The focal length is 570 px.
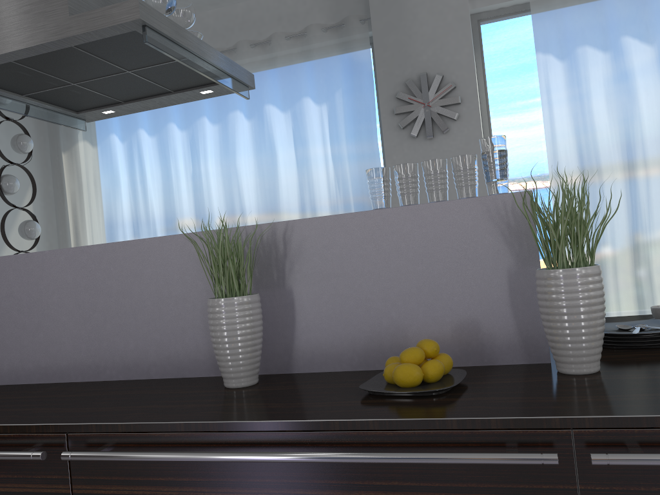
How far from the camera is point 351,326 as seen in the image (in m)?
1.62

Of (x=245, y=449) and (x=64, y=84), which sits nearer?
(x=245, y=449)

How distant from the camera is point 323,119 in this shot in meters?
4.70

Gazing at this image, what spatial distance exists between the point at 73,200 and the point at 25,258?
3.78 meters

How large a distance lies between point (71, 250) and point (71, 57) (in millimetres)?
794

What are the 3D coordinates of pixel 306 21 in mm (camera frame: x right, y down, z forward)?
(-199, -1914, 4843)

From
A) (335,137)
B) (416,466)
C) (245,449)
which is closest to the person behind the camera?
(416,466)

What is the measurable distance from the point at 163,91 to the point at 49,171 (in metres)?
3.51

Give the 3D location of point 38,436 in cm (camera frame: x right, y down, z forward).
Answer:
(-69, 45, 136)

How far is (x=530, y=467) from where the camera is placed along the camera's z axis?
1.03 metres

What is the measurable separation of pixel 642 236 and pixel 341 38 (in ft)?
9.03

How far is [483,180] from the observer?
4.28 metres

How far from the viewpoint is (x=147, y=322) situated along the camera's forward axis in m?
1.82

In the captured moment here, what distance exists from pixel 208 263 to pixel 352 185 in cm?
324

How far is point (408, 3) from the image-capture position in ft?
14.5

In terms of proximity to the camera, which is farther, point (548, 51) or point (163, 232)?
point (163, 232)

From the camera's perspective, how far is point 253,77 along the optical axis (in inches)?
108

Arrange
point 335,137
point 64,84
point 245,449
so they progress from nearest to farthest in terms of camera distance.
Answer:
point 245,449, point 64,84, point 335,137

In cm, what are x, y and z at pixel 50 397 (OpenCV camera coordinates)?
(-82, 44, 168)

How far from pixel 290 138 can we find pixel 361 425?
3.88 metres

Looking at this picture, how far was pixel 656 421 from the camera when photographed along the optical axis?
0.97m

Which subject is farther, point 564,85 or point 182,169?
point 182,169

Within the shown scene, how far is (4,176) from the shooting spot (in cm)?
426
